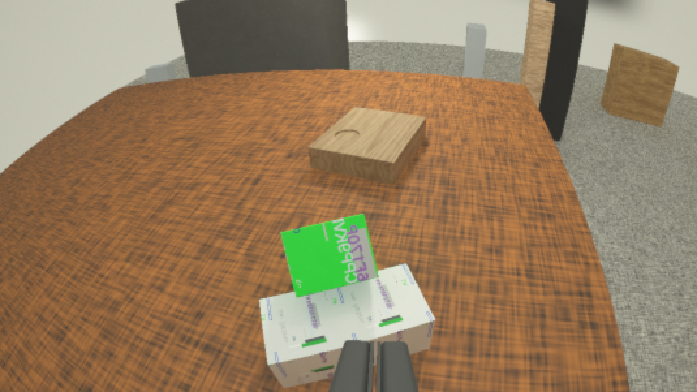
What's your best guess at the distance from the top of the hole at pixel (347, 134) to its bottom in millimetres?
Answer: 3
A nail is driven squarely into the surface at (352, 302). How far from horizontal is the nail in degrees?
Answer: 90
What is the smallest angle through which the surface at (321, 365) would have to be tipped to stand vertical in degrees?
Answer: 0
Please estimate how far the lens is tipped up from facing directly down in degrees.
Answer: 53
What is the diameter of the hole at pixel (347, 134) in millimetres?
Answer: 38
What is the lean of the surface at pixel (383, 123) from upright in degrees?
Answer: 90
